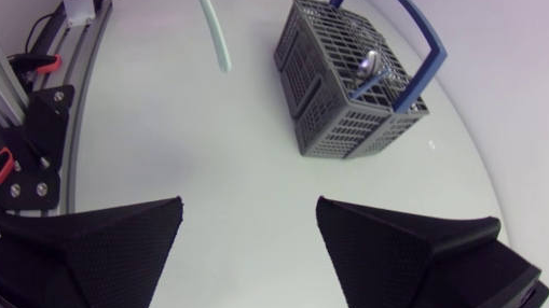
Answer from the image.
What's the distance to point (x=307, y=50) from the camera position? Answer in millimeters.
299 mm
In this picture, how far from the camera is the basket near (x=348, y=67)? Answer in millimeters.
267 mm
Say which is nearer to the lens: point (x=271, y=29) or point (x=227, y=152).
point (x=227, y=152)
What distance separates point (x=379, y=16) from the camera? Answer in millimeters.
743 mm
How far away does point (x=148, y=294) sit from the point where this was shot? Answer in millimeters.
69 mm
